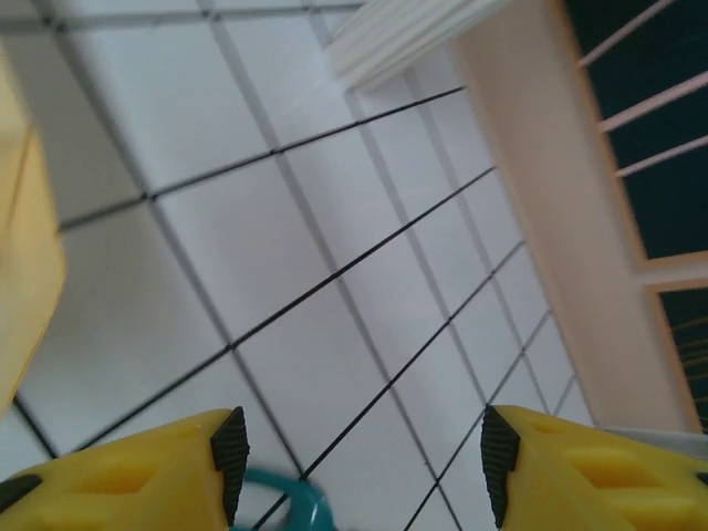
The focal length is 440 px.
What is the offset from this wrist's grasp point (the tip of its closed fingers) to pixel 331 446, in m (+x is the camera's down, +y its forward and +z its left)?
(0.089, 0.211, 0.018)

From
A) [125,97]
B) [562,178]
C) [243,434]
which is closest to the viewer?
[243,434]

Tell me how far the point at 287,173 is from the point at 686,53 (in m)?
0.398

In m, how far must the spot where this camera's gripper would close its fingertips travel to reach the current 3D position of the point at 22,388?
0.185

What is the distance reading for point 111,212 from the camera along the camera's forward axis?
0.766ft

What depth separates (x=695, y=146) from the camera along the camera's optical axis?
1.425 feet

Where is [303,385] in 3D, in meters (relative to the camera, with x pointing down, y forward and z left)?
(0.078, 0.296, 0.034)

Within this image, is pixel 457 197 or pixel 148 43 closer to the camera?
pixel 148 43

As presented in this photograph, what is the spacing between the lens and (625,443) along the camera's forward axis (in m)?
0.072

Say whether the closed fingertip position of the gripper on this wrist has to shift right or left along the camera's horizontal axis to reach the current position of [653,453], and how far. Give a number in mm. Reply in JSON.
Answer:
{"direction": "right", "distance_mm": 45}

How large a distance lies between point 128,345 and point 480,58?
49.1 centimetres

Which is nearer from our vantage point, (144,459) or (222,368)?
(144,459)

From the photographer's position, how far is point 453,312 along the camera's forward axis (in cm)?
42.2

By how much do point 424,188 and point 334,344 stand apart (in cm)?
18.9

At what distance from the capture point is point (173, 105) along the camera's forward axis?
0.267 m

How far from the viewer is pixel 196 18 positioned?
0.288m

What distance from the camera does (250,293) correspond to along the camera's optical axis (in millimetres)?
281

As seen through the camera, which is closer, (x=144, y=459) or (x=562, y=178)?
(x=144, y=459)

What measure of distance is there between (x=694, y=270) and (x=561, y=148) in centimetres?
19.8

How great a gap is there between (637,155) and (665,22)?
12.5 cm

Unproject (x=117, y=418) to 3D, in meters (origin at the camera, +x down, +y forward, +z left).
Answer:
(0.075, 0.219, 0.119)

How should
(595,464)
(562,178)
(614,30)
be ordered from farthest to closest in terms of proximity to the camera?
1. (562,178)
2. (614,30)
3. (595,464)

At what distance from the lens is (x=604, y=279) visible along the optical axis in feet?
1.781

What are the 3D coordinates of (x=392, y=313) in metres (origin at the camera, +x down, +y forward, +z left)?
(0.036, 0.367, -0.032)

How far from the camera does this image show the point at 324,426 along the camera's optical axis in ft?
0.992

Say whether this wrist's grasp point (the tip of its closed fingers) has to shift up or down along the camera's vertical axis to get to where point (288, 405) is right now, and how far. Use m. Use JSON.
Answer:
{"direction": "down", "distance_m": 0.054}

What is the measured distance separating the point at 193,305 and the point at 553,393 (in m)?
0.459
